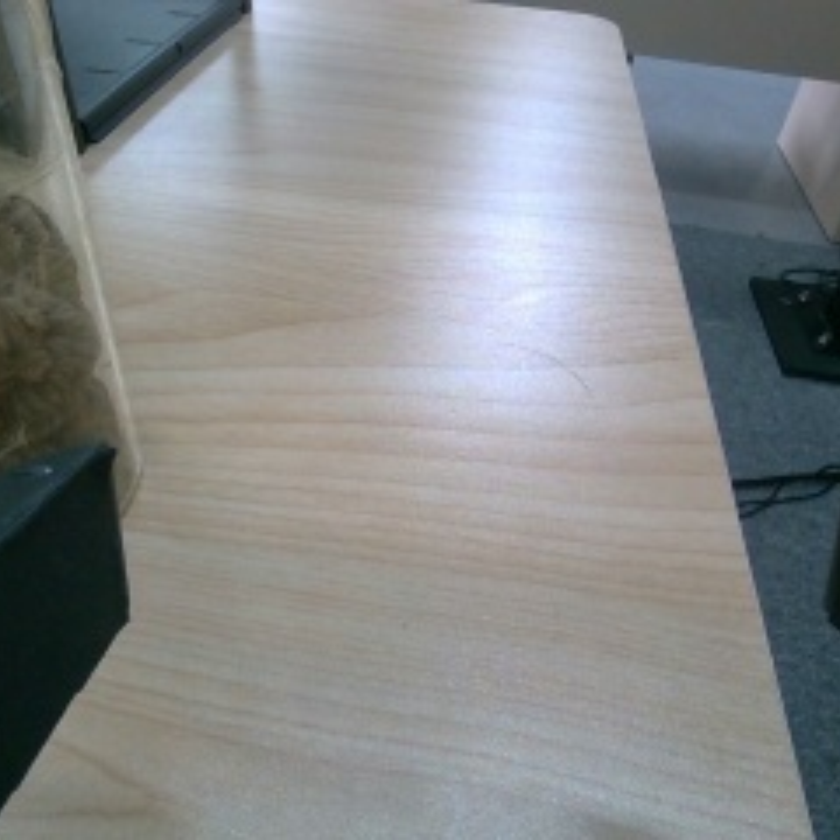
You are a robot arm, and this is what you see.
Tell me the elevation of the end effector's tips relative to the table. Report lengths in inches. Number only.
1.7
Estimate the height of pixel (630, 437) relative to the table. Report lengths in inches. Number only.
0.0
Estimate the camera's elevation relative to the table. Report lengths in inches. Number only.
4.9
